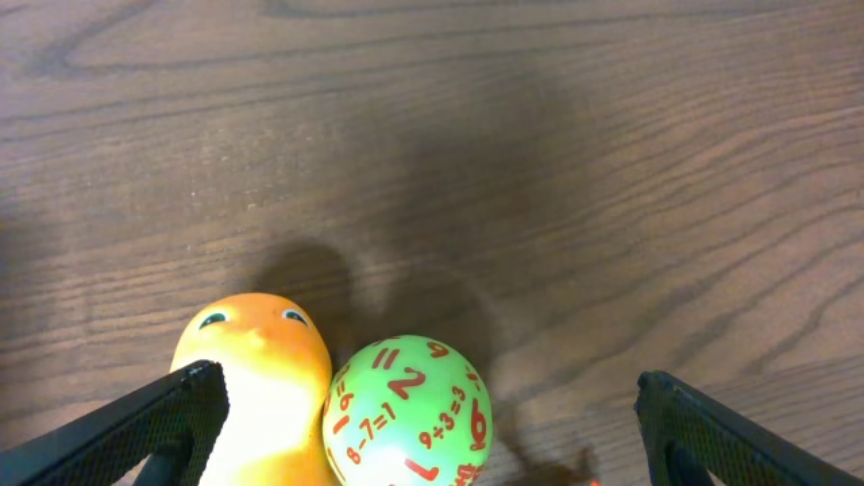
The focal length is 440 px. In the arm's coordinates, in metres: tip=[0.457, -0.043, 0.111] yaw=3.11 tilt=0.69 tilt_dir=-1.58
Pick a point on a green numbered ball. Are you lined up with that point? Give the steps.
Green numbered ball: at (409, 404)
Going straight down, the gripper lands at: (432, 386)
Offset right in the image ≈ -0.008 m
Offset up in the image ≈ -0.005 m
Image right, in the arm's axes = (cos(yaw), sin(yaw)) = (cos(3.11), sin(3.11)) = (-1.000, 0.032)
Image up, in the arm's axes = (-sin(yaw), cos(yaw)) = (-0.032, -1.000)
Move = offset right * image right + offset up * image up = -0.008 * (-1.000, 0.032) + (-0.005) * (-0.032, -1.000) = (0.008, 0.005) m
New position = tip + move = (0.457, -0.043) + (0.008, 0.005) = (0.465, -0.038) m
Distance to move = sqrt(0.008^2 + 0.005^2) = 0.009 m
Lined up (within 0.02 m)? 0.009 < 0.02, so yes
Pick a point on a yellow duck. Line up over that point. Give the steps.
Yellow duck: at (253, 332)
Going straight down, the gripper lands at: (432, 386)
Offset right in the image ≈ -0.064 m
Offset up in the image ≈ 0.018 m
Image right, in the arm's axes = (cos(yaw), sin(yaw)) = (cos(3.11), sin(3.11)) = (-1.000, 0.032)
Image up, in the arm's axes = (-sin(yaw), cos(yaw)) = (-0.032, -1.000)
Move = offset right * image right + offset up * image up = -0.064 * (-1.000, 0.032) + 0.018 * (-0.032, -1.000) = (0.063, -0.020) m
New position = tip + move = (0.457, -0.043) + (0.063, -0.020) = (0.520, -0.063) m
Distance to move = sqrt(0.063^2 + (-0.020)^2) = 0.066 m
Already lined up (within 0.02 m)? 0.066 >= 0.02, so no
